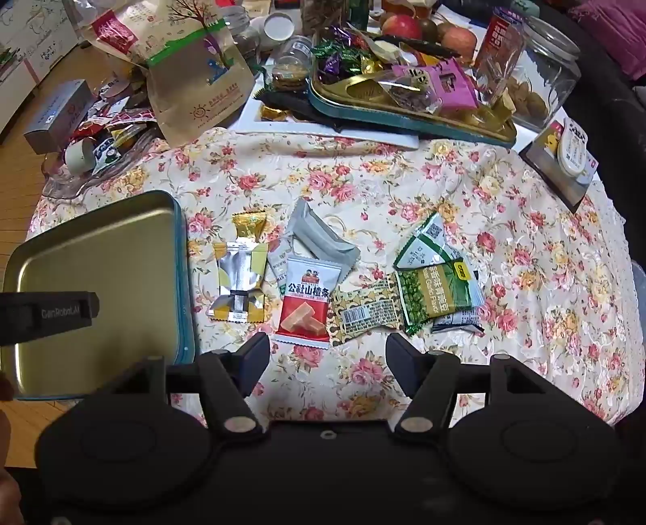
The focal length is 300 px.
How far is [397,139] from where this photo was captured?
1.077 feet

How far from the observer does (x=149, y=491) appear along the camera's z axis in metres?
0.03

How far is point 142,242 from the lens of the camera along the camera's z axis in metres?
0.28

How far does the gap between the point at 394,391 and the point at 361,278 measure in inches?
4.27

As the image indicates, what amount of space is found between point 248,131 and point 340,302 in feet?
0.75

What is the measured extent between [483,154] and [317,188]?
0.21 meters

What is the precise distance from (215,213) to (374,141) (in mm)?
196

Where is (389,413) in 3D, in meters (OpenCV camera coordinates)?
(0.050, 0.127, 0.234)

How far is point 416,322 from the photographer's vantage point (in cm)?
24.5

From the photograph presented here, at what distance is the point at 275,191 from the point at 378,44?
0.792ft

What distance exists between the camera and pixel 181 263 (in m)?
0.25

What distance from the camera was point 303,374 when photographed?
9.63 inches

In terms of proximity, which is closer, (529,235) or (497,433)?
(497,433)

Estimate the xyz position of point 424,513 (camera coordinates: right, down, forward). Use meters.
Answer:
(0.015, 0.039, 0.033)

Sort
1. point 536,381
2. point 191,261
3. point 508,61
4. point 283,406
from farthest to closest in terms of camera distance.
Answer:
1. point 508,61
2. point 191,261
3. point 283,406
4. point 536,381

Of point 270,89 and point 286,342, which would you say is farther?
point 270,89

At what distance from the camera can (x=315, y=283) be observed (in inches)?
10.10

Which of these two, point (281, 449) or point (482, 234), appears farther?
point (482, 234)

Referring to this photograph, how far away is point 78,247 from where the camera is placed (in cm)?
27.2

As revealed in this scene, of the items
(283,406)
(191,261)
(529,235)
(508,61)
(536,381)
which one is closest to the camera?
(536,381)

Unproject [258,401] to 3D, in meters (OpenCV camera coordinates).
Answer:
(-0.062, 0.116, 0.233)

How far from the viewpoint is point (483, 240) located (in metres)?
0.29

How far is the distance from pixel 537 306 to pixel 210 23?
1.699 ft
